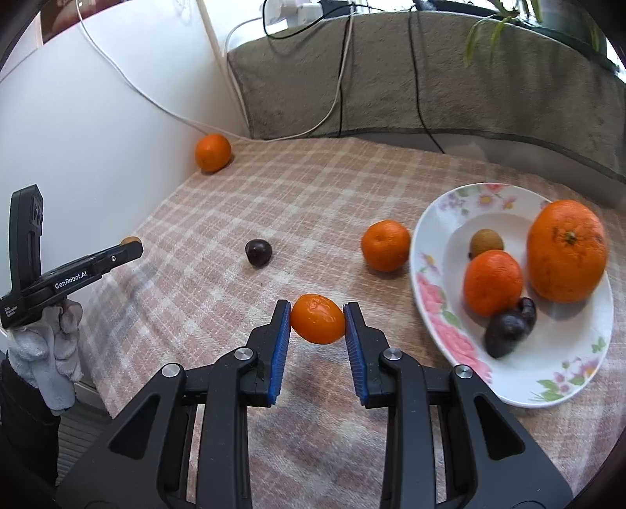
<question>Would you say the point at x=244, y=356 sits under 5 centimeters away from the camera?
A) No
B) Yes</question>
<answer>A</answer>
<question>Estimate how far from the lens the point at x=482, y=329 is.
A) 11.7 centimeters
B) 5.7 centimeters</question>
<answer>A</answer>
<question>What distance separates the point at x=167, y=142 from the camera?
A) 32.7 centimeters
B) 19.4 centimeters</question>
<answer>A</answer>
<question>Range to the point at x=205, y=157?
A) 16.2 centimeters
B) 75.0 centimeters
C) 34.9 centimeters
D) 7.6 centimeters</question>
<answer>C</answer>
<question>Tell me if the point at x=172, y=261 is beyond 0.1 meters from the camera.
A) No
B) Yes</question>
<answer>B</answer>
